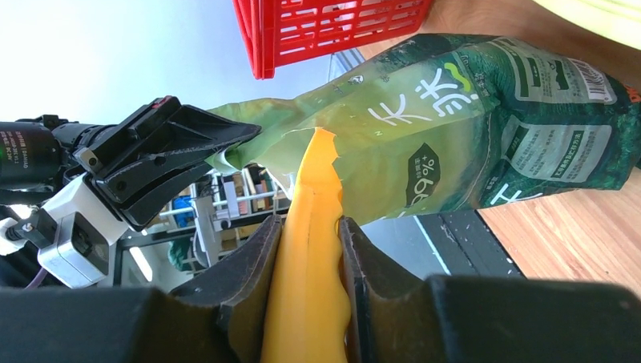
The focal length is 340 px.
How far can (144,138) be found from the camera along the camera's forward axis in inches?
10.75

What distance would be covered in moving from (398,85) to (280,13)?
0.21 metres

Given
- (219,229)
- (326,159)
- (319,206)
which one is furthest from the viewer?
(219,229)

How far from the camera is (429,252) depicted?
56.7cm

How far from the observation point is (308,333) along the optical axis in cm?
8.7

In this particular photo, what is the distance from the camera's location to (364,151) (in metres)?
0.19

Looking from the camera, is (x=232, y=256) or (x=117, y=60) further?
(x=117, y=60)

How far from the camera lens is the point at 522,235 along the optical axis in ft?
1.26

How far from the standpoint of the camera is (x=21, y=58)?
25.04 inches

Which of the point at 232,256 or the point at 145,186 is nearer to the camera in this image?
the point at 232,256

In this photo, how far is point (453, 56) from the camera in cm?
22.2

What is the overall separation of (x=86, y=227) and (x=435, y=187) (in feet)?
0.81

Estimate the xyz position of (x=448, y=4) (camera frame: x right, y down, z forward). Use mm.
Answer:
(159, -221, 429)

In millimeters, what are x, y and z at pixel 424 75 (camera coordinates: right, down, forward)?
(67, -68, 222)

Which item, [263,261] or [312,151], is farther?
[312,151]

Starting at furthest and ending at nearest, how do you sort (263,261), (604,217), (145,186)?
1. (604,217)
2. (145,186)
3. (263,261)

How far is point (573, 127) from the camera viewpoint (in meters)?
0.22

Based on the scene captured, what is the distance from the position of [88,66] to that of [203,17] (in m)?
0.26

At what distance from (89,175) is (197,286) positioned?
0.764 ft

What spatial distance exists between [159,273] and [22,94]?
407.2cm

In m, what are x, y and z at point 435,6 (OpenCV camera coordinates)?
(0.150, -0.230, 0.450)

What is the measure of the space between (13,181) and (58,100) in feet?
1.94

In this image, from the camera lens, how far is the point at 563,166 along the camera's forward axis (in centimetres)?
23.5
